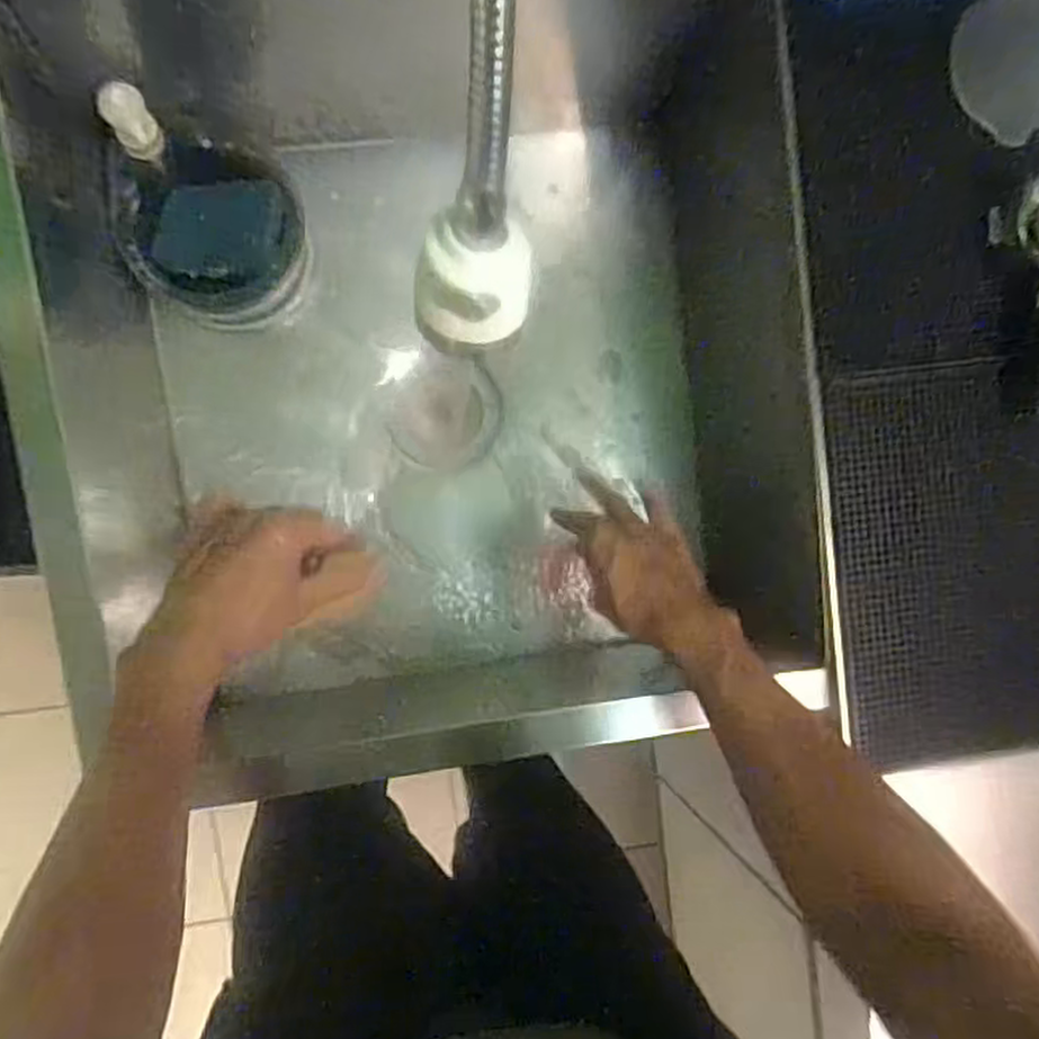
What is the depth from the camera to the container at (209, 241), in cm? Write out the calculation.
Opposite edges: (118, 227), (305, 227)
Actual span parallel to the image plane: about 16.3 cm
Span in pixels = 305 - 118 = 187 px
Focal length: about 840 px
Depth = focal length * actual span / span in pixels = 840 * 16.3 / 187 = 73.2 cm
